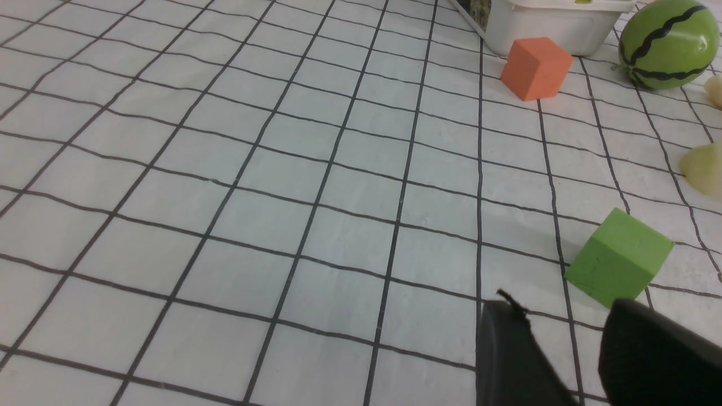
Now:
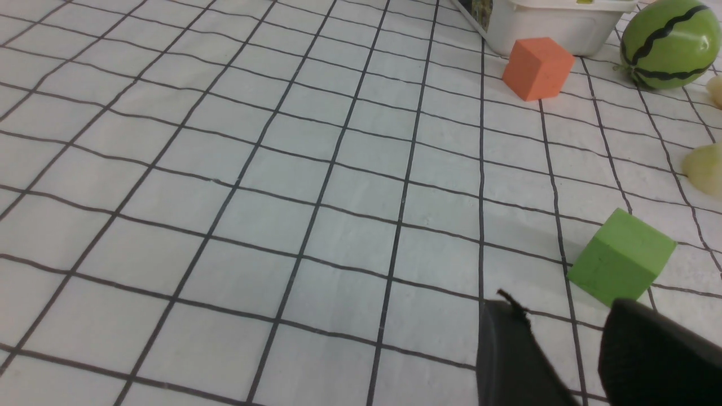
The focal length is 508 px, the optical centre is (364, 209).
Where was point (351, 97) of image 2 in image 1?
[349, 97]
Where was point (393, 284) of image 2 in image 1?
[391, 284]
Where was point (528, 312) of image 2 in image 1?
[527, 312]
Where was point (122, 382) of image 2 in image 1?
[118, 382]
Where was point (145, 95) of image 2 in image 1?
[143, 95]
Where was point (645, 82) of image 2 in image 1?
[643, 82]
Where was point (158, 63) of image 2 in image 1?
[156, 63]
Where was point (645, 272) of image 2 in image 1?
[642, 272]
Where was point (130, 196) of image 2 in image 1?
[127, 196]
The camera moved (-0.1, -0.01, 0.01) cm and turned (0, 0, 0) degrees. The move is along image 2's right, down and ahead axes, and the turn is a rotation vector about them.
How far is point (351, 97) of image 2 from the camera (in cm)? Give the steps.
In image 1: (349, 97)
Lens distortion: small
Corrected for the turn = (349, 97) rotated by (0, 0, 0) degrees = (349, 97)
Disparity in x = 349 - 351 = -2 px, too small to triangulate
Depth ~ 37.8 cm
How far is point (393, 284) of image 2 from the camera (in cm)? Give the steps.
In image 1: (391, 284)
Lens distortion: small
Corrected for the turn = (391, 284) rotated by (0, 0, 0) degrees = (391, 284)
Disparity in x = 391 - 393 = -2 px, too small to triangulate
Depth ~ 25.7 cm
